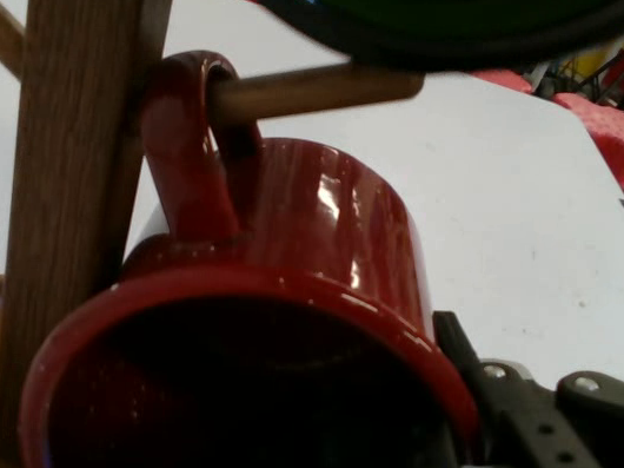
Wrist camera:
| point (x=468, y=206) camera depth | 49 cm |
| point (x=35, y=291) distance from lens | 16 cm |
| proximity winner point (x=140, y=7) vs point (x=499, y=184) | Point (x=140, y=7) |
